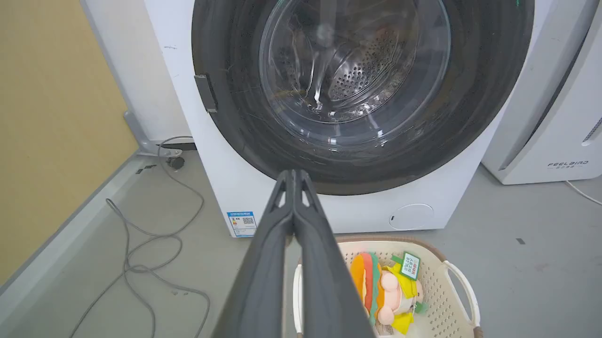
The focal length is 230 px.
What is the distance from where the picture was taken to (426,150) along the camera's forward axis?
1.391 feet

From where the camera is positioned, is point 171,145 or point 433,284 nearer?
point 433,284

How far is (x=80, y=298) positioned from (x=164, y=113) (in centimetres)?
72.9

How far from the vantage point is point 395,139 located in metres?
0.436

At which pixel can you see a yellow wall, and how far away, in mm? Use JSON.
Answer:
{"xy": [51, 117], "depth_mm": 670}

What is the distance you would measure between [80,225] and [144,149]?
38.9 cm

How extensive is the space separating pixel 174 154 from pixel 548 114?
1344 mm

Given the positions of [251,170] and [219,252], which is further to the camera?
[219,252]

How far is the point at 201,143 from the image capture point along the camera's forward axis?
47.1 centimetres

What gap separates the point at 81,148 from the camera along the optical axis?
2.523 ft

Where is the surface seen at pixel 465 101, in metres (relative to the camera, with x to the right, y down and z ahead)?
(0.276, -0.101, 0.366)

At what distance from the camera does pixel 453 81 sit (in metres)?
0.362

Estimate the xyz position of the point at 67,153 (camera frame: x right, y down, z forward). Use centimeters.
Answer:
(-75.1, -3.2, 72.1)

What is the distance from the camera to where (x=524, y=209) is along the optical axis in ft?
2.294

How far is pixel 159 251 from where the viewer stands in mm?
697

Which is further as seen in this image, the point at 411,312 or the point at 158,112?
the point at 158,112

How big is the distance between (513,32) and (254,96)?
39.3 centimetres

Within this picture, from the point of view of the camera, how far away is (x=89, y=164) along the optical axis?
795 mm
